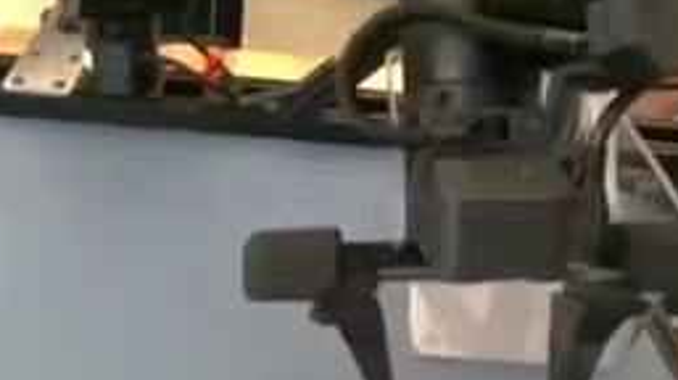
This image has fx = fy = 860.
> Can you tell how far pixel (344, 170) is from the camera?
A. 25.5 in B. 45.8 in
A
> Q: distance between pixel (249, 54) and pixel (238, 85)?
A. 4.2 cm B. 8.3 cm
B
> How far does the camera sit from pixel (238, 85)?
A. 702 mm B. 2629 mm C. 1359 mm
A
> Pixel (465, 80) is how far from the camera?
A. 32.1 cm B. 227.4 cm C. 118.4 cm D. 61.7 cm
A
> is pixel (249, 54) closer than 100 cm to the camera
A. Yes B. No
A
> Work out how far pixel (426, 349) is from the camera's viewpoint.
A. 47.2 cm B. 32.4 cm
A
